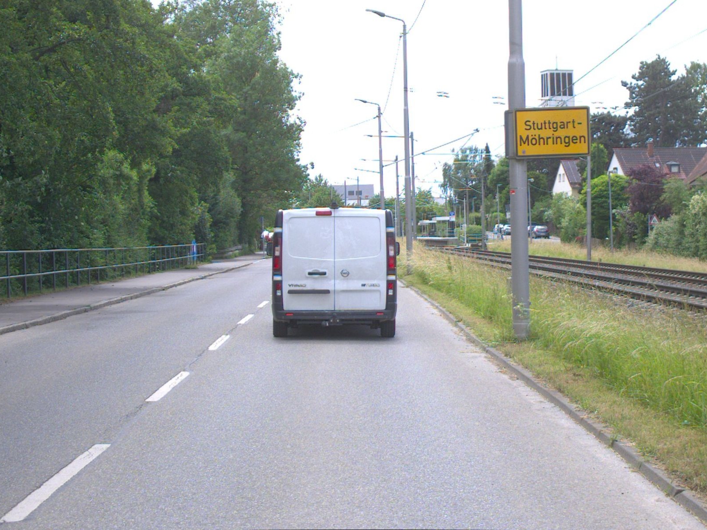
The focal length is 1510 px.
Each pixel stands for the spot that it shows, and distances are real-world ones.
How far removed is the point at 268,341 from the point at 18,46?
36.4 ft

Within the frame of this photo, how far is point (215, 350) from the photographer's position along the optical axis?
2005cm

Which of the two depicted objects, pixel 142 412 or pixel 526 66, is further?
pixel 526 66

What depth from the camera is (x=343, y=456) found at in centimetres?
1057

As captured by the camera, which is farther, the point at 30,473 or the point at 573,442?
the point at 573,442

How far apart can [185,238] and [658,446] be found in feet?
213

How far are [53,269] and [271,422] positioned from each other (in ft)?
94.2

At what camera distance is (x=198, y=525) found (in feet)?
26.5

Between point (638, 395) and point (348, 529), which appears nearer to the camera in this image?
point (348, 529)

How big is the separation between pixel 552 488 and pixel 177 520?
239 centimetres

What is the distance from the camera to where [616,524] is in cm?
810

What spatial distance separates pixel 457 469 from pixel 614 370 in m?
4.99

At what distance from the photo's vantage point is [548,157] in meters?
19.9

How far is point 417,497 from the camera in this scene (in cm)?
876

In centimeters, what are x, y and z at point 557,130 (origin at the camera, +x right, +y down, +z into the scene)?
(268, -174, 1981)

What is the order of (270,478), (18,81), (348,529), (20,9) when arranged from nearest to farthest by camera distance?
(348,529)
(270,478)
(18,81)
(20,9)

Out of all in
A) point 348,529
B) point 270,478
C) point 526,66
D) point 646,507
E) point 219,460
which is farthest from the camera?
point 526,66

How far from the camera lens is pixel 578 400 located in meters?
13.5

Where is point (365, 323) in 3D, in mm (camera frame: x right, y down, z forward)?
(167, 829, 21340)

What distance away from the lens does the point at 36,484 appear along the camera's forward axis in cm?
952

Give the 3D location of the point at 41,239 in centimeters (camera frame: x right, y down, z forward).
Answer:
(-824, -67, 4007)

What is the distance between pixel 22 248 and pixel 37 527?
32.3 meters

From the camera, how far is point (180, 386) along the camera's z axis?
616 inches
